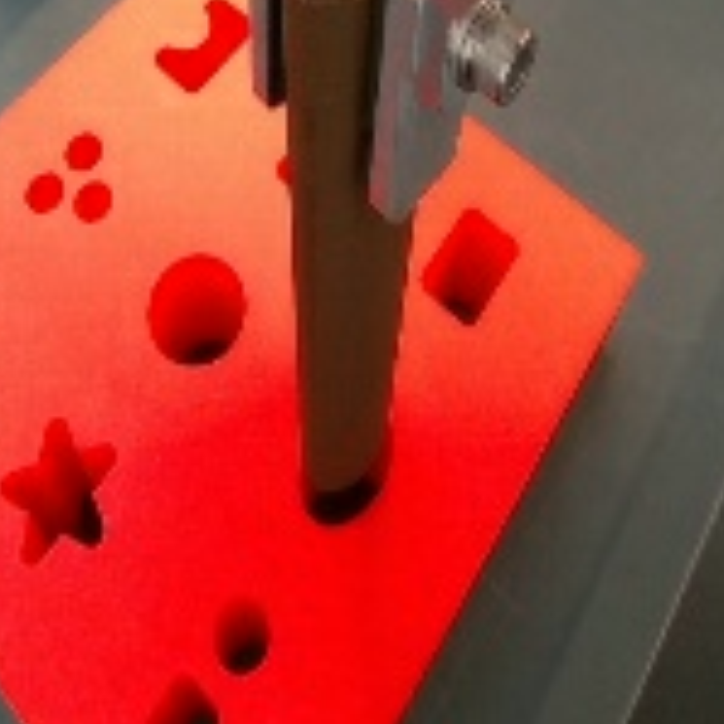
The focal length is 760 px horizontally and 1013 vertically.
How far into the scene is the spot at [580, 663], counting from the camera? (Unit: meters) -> 0.288 meters
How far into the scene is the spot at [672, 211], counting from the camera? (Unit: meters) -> 0.363 meters
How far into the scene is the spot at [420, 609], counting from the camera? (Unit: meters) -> 0.240 meters
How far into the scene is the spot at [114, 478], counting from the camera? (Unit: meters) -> 0.248 meters
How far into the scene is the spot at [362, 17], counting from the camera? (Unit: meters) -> 0.114 meters
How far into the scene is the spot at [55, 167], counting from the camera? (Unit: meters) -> 0.291 meters
